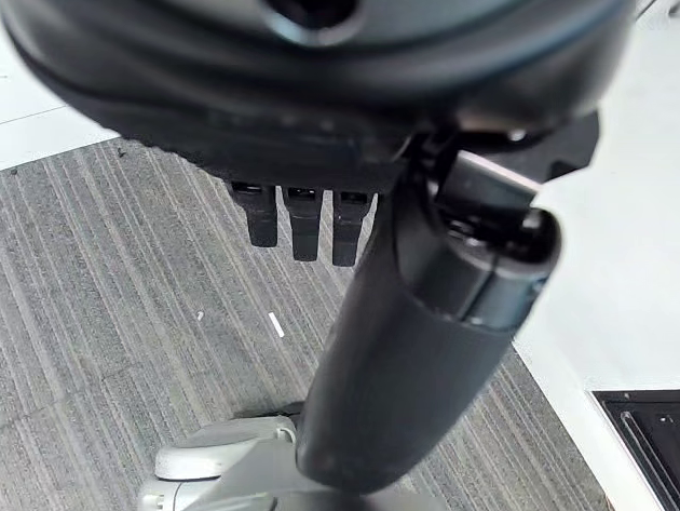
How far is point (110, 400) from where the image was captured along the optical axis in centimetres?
54.3

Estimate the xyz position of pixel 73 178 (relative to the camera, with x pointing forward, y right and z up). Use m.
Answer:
(0.646, -0.499, 0.143)

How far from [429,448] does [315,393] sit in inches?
1.17

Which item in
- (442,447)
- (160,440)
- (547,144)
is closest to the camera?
(547,144)

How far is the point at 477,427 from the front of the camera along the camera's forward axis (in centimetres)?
62.0

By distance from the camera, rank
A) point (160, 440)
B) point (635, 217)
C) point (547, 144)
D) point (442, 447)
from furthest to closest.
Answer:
point (442, 447) → point (160, 440) → point (635, 217) → point (547, 144)

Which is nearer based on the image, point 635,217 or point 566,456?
point 635,217

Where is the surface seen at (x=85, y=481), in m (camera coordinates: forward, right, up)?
(0.503, -0.390, -0.346)

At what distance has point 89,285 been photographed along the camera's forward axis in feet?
1.943

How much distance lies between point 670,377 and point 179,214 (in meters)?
0.841

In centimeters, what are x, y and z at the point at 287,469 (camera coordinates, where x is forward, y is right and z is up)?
(11.1, -1.8, -7.4)

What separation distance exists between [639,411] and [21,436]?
96.3 centimetres

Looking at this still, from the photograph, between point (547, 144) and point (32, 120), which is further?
point (32, 120)

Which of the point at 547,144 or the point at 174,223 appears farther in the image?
the point at 174,223

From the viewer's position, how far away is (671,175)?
12.93 inches

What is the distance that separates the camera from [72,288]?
586 millimetres

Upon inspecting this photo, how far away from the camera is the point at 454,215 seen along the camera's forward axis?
0.054 metres

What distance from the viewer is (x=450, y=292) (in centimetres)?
5.0

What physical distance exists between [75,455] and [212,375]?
221mm

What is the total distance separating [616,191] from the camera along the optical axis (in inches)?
15.23

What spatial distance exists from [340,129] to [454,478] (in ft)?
2.370

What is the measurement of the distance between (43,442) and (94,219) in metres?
0.373

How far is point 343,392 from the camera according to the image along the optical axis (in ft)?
0.231
